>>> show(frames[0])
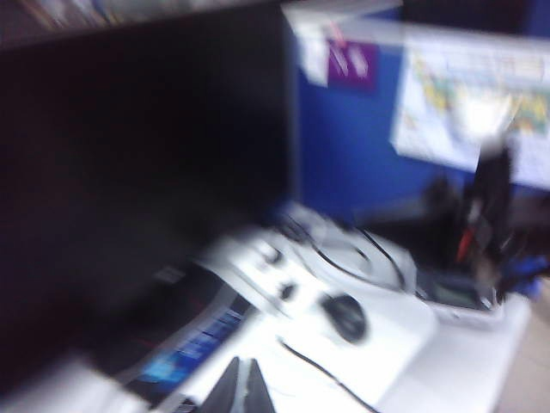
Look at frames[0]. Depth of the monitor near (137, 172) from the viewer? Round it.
approx. 49 cm
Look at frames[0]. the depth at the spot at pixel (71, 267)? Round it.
approx. 47 cm
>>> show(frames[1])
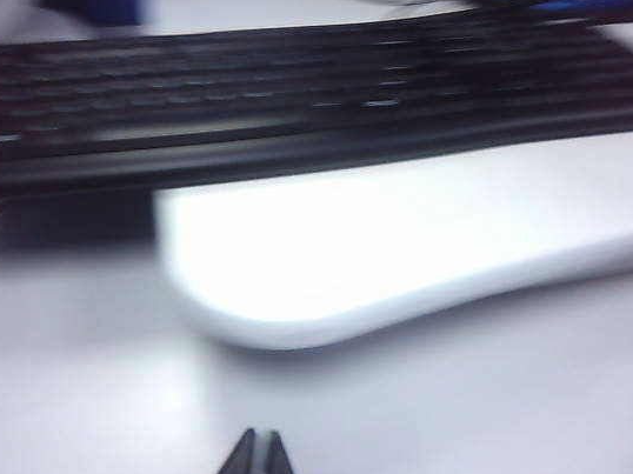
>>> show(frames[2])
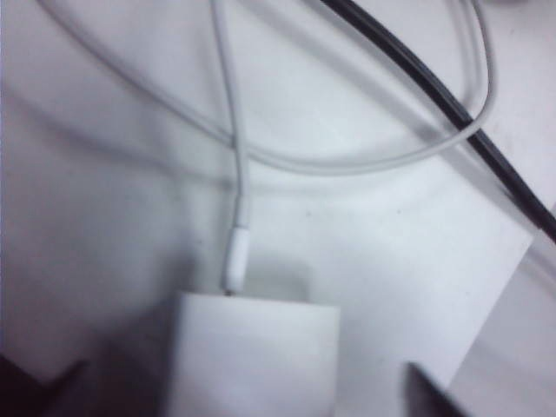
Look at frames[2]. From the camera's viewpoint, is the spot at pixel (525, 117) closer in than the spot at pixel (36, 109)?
no
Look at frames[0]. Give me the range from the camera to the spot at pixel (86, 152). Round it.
approx. 43 cm
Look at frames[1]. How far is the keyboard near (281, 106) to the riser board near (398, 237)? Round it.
approx. 10 cm
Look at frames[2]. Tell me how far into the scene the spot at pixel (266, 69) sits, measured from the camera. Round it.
approx. 14 cm
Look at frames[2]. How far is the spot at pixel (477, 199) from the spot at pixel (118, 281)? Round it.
approx. 13 cm
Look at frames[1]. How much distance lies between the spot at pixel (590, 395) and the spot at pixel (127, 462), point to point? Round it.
approx. 19 cm
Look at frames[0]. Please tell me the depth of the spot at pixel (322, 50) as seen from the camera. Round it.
approx. 81 cm
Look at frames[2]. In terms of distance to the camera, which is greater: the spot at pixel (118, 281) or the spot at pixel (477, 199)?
the spot at pixel (477, 199)
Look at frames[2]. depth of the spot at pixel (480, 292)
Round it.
approx. 15 cm
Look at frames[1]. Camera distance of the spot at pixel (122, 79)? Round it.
approx. 29 cm
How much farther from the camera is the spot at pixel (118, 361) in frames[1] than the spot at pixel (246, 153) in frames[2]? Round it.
11 cm
